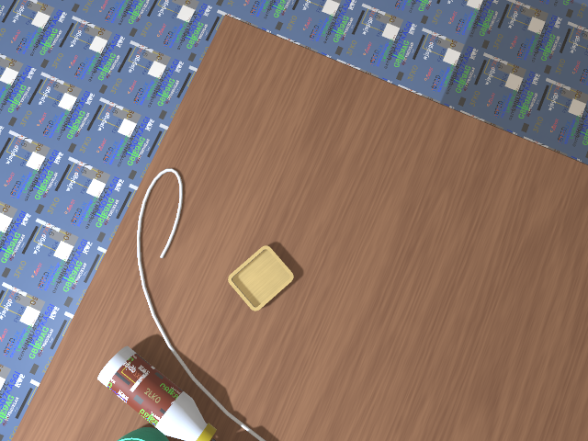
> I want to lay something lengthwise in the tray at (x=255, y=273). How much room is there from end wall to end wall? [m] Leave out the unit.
0.062
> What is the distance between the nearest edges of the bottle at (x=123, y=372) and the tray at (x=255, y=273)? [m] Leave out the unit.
0.129
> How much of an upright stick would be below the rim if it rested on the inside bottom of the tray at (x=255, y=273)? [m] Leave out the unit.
0.008
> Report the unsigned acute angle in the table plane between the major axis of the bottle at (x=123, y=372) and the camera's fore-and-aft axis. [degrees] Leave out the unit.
52
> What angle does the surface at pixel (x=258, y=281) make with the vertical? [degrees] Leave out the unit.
90
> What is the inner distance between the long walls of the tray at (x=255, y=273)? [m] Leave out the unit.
0.050
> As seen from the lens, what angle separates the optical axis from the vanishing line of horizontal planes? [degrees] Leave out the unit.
82
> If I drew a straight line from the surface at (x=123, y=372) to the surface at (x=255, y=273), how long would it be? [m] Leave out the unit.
0.196
